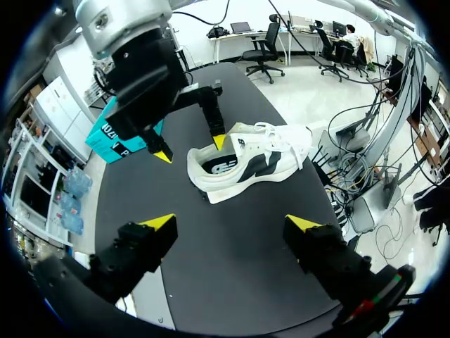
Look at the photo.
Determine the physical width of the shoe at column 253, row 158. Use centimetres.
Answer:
13.0cm
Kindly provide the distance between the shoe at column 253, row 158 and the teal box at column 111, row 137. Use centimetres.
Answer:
46.4cm
